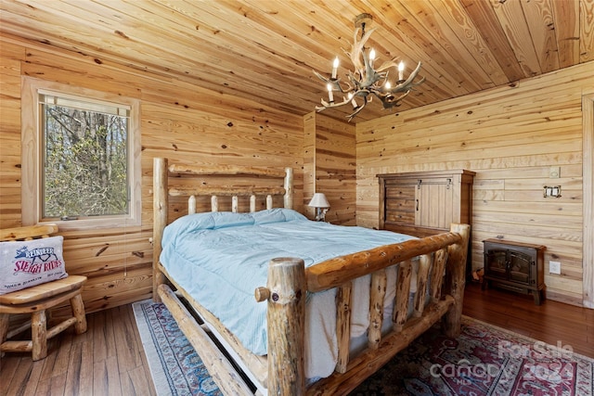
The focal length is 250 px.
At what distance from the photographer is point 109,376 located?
1.58 meters

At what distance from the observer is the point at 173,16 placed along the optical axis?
6.18ft

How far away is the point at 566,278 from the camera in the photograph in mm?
2697

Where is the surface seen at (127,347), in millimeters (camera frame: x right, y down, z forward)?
(-1297, 1144, 1893)

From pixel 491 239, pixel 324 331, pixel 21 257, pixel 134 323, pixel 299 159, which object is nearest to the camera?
pixel 324 331

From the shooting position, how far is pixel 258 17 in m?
1.90

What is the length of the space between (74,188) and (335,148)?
3.53 m

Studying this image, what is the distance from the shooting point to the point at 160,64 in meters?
2.58

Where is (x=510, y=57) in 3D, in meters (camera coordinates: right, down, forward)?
(2.12, -1.41, 2.46)

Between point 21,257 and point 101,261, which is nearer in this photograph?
point 21,257

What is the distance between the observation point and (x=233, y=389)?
1.22 meters

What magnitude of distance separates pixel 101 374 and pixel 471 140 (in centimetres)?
450

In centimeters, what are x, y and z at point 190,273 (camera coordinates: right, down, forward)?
(-79, 56, 184)

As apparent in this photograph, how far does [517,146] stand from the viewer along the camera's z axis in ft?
9.91

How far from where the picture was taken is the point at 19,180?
2.12 metres

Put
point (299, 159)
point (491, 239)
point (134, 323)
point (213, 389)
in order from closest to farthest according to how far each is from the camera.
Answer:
1. point (213, 389)
2. point (134, 323)
3. point (491, 239)
4. point (299, 159)

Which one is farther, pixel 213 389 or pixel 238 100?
pixel 238 100

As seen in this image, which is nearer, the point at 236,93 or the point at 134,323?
the point at 134,323

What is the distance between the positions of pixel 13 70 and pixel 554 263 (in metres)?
5.61

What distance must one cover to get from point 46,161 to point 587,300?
5.53 m

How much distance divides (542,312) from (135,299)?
4196 millimetres

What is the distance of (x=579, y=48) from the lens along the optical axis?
232cm

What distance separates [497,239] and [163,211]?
12.9 feet
